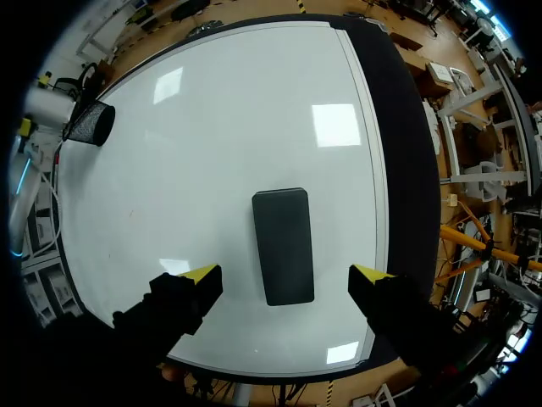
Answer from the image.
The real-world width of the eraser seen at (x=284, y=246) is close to 46 millimeters.
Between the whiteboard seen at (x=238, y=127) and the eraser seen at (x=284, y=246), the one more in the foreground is the eraser.
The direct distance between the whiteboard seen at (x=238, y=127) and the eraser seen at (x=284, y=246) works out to 134 millimeters.
